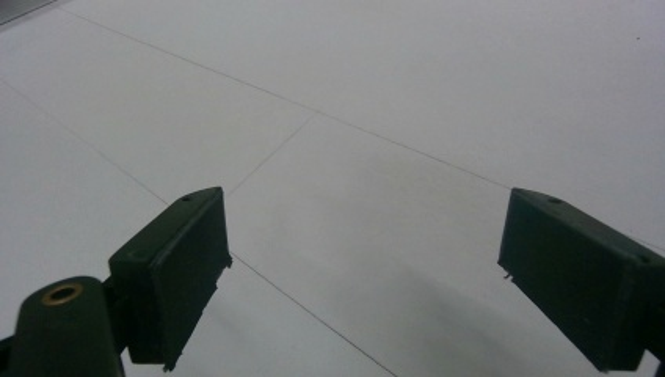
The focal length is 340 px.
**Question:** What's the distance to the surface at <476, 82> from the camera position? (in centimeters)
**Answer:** 20.0 cm from the camera.

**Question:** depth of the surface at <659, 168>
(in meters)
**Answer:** About 0.149 m.

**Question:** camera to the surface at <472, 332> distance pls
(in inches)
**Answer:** It's roughly 4.6 in from the lens.

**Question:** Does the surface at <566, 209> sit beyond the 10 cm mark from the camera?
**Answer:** no

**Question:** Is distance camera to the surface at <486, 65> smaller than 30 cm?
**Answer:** yes

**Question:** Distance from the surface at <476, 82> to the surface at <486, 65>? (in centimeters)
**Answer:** Looks like 2.0 cm.

